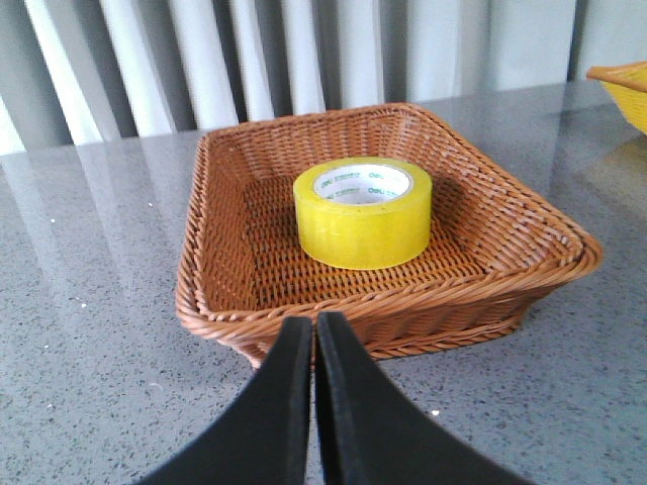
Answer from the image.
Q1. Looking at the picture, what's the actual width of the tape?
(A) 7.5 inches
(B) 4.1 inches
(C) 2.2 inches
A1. B

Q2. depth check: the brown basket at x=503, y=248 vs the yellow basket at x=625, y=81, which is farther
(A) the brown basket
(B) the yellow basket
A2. B

